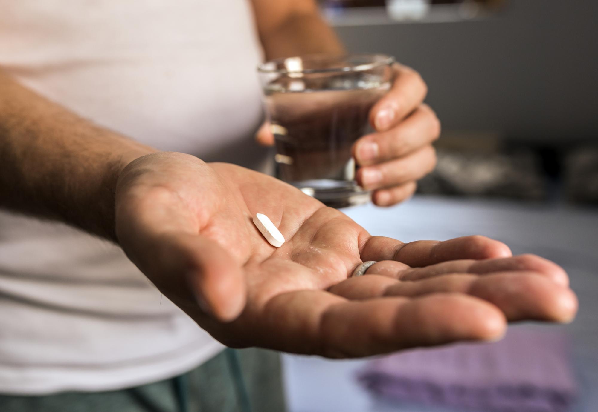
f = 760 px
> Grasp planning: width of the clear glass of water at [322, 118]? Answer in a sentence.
The breadth of the clear glass of water at [322, 118] is about 0.084 m.
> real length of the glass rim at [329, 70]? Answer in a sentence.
The longest measurement of the glass rim at [329, 70] is around 0.080 m.
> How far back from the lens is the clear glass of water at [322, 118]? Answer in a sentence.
The scene depth at the clear glass of water at [322, 118] is 0.445 m.
